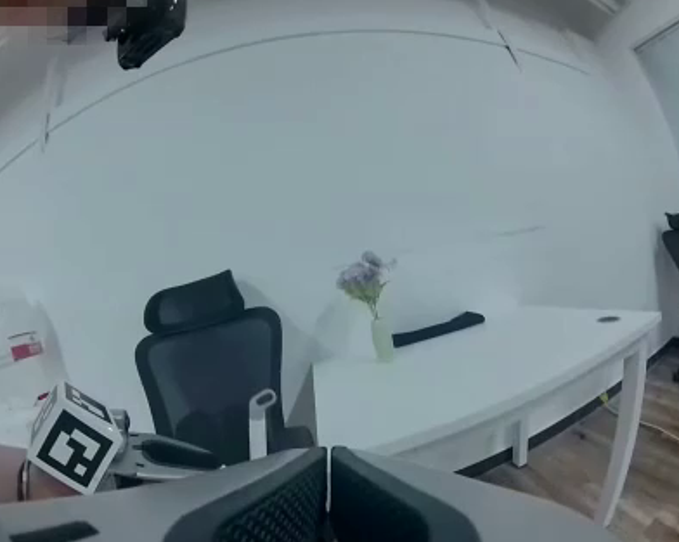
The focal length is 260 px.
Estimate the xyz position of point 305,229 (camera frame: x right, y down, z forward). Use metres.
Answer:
(-0.117, -0.147, 0.927)

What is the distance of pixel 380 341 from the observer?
0.69m

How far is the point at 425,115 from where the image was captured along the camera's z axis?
1040mm

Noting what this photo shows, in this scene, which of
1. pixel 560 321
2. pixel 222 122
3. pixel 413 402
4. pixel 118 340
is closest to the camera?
pixel 413 402

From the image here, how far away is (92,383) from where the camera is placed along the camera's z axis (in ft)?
2.48

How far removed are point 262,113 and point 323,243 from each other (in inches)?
22.41

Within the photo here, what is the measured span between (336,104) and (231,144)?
1.416 feet

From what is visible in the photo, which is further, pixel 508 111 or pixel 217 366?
pixel 508 111

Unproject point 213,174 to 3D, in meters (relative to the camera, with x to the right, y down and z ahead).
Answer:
(-0.451, -0.368, 0.909)

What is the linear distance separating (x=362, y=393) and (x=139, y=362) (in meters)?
0.76

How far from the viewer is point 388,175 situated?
3.235 feet

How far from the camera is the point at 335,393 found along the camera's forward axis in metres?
0.54

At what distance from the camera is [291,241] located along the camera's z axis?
91.7 centimetres

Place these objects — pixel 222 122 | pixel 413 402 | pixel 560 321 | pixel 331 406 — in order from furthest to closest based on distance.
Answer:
pixel 222 122 > pixel 560 321 > pixel 331 406 > pixel 413 402

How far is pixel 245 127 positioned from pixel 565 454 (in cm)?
200.7

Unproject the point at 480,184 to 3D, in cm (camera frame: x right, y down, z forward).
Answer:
(58.3, -37.8, 103.7)

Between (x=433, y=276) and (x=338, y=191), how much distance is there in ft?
1.53

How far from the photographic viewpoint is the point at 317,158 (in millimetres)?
960

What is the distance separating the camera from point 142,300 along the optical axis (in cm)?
82.9

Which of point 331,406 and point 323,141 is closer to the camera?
point 331,406

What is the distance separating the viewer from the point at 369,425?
368 mm

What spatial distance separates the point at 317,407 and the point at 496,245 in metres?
0.96

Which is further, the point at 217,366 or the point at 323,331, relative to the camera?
the point at 323,331
